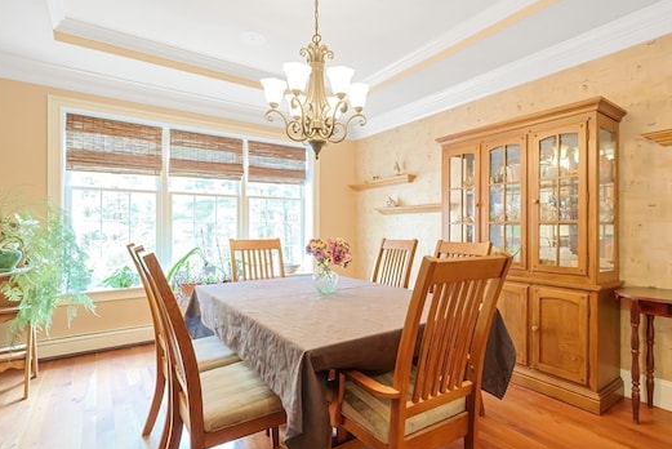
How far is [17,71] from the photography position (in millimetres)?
3294

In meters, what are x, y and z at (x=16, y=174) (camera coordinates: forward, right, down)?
(3.30, -2.70, -0.42)

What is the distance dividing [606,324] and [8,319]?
162 inches

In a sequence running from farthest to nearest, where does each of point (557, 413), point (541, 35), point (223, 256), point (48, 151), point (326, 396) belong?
point (223, 256) > point (48, 151) > point (541, 35) > point (557, 413) > point (326, 396)

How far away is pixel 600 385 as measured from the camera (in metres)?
2.20

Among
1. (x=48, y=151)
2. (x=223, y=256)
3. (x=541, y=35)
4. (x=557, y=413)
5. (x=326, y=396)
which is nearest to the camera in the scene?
(x=326, y=396)

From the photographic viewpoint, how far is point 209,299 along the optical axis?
217cm

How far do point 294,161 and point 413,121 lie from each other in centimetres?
161

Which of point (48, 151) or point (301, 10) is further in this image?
point (48, 151)

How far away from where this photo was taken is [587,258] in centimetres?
225

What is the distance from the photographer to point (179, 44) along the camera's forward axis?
10.4 feet

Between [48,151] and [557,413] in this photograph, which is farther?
[48,151]

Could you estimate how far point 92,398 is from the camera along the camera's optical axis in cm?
259

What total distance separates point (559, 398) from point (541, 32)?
259 cm

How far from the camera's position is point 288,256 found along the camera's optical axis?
4807 millimetres

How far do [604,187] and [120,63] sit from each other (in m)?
3.95

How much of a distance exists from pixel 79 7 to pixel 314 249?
7.84ft

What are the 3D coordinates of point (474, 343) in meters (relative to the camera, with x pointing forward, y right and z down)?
(1.41, 0.56, 0.48)

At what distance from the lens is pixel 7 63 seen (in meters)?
3.22

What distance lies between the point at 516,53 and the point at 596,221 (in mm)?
1510

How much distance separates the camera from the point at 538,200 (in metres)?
2.56

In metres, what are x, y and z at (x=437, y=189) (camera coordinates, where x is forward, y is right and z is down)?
(3.83, 1.12, -0.38)

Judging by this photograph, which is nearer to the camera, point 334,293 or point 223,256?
point 334,293
